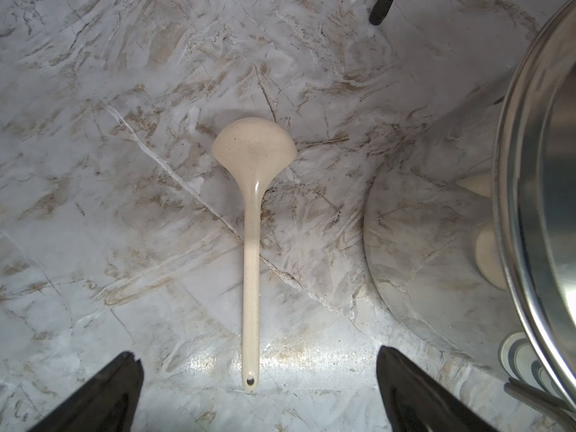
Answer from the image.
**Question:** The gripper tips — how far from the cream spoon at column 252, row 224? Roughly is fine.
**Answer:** 6 in

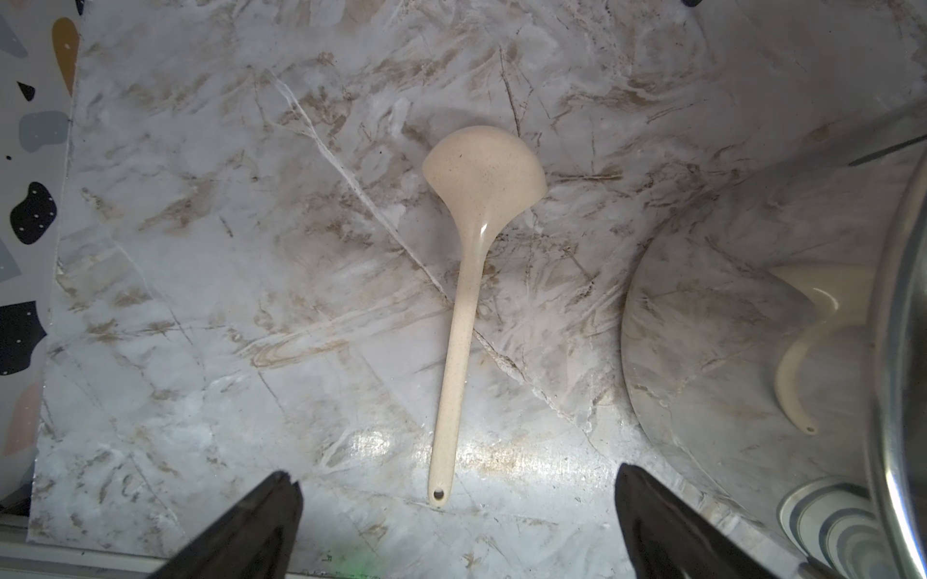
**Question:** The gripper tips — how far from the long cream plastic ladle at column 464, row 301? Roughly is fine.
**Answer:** 5 in

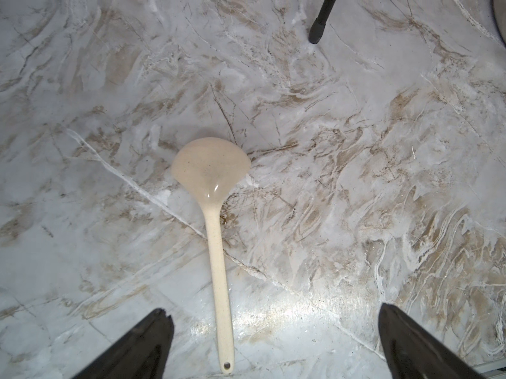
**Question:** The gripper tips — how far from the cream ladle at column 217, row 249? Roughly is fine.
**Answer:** 6 in

